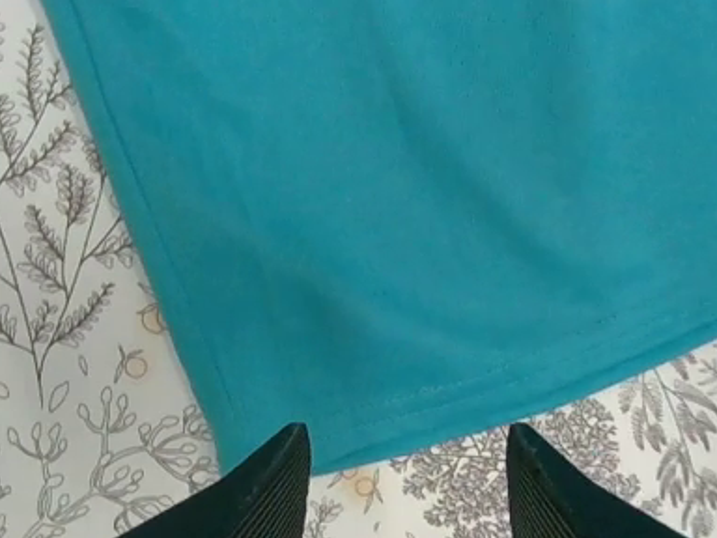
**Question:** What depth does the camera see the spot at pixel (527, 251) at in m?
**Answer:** 0.250 m

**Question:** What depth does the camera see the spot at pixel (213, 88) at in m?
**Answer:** 0.228 m

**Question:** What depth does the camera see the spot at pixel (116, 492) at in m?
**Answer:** 0.246 m

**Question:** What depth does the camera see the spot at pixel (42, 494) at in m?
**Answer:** 0.242 m

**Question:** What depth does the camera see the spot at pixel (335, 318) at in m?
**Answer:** 0.245 m

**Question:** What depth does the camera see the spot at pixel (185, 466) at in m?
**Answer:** 0.247 m

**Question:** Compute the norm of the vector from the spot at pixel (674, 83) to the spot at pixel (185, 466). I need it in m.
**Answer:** 0.210 m

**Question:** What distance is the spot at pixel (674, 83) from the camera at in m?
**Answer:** 0.247 m

